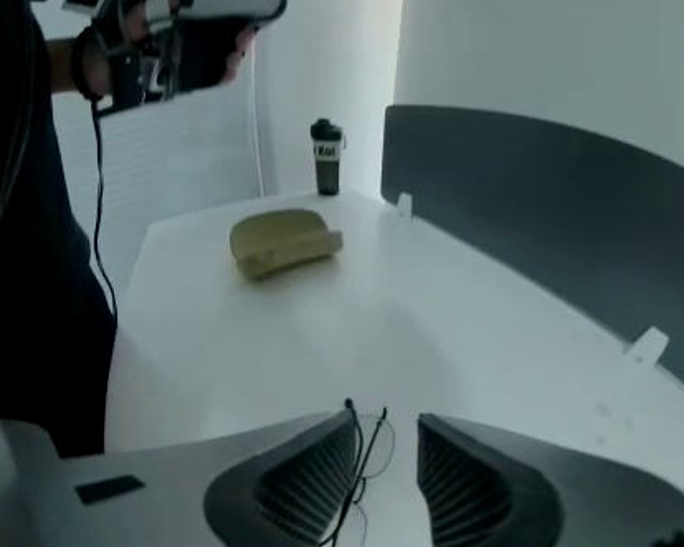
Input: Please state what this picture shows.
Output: The picture shows a white table viewed from above a gripper's jaws, with several items on it and a person standing at its left side.
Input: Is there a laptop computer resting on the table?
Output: No, there is no laptop computer on the table.
Input: how far away is the dark partition at [598, 230] from the camera in this shot
In centimetres, please. Round it. Tell me briefly.
Output: 23 cm.
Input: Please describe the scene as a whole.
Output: A white table with a dark panel clamped along its right edge holds a yellowish, curved object and a dark-lidded drinking bottle near the far end. A person in dark clothing stands on the left, with a device and a hanging cable near the hand. Two dark, ribbed gripper fingers and some thin black cables appear at the bottom.
